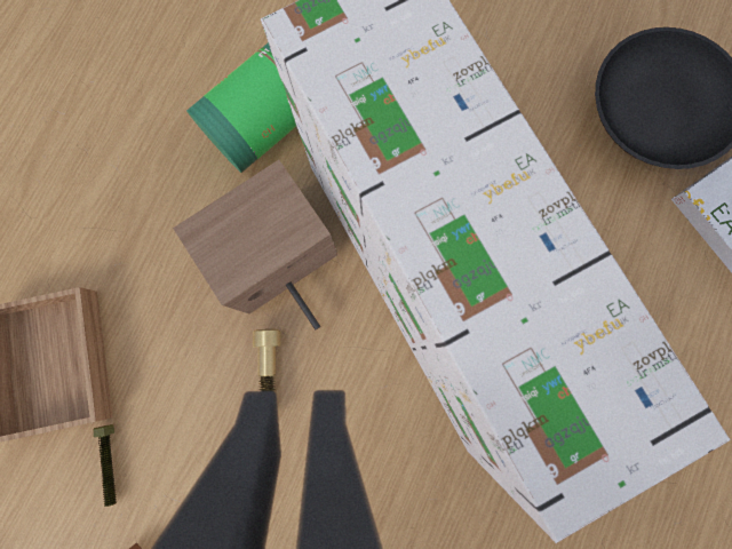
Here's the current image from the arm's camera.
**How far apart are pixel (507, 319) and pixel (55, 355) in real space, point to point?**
31.8 cm.

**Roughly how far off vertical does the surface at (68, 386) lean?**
90 degrees.

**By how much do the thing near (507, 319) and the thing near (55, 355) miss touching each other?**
17.8 cm.

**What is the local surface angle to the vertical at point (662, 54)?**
51 degrees.

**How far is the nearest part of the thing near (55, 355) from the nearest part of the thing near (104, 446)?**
0.4 cm.

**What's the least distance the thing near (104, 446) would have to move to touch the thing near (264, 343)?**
9.8 cm.

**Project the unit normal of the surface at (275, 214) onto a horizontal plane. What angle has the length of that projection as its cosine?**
90 degrees.

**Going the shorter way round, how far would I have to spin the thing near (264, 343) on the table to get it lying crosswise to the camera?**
88 degrees.

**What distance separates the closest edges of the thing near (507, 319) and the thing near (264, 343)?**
7.3 cm.

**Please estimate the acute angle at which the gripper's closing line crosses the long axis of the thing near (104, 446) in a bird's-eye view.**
81 degrees.

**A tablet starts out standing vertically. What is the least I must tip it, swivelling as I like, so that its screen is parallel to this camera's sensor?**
81 degrees.

